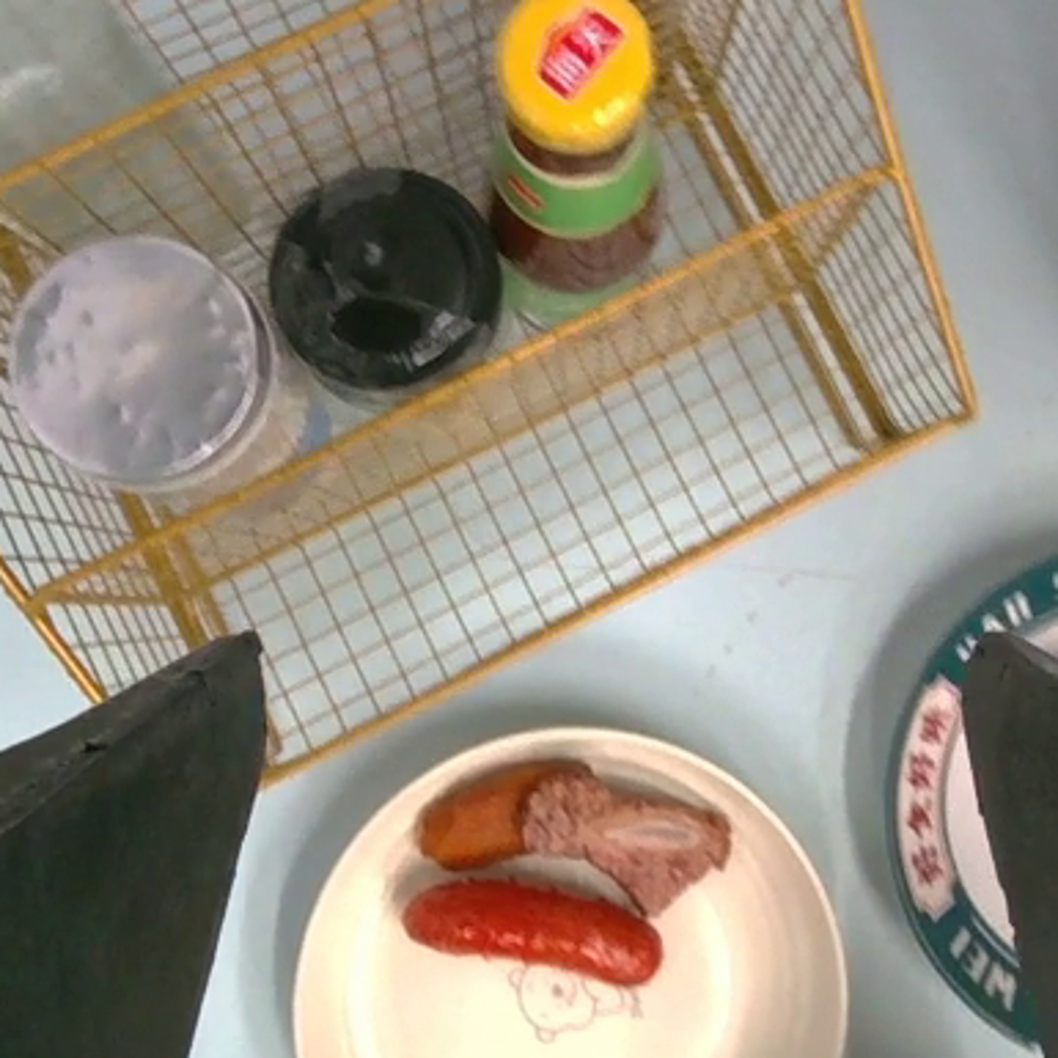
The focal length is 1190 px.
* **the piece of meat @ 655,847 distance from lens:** 438 mm
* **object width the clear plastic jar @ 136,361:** 56 mm
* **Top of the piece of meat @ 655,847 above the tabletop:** 28 mm
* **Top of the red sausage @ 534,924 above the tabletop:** 31 mm
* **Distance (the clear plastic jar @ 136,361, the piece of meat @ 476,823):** 228 mm
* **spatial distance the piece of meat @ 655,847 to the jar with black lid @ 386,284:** 236 mm
